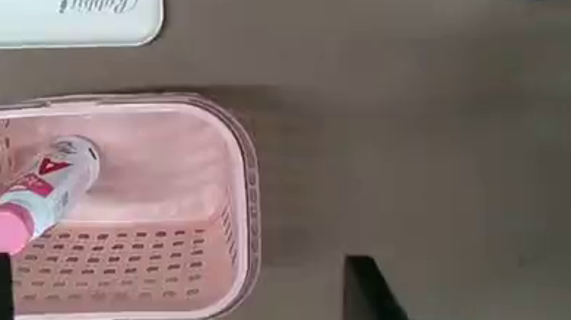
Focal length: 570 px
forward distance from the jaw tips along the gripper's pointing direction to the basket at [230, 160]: 0.32 m
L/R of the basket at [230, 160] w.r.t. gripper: right
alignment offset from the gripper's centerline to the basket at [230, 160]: 0.02 m to the right, then 0.06 m down
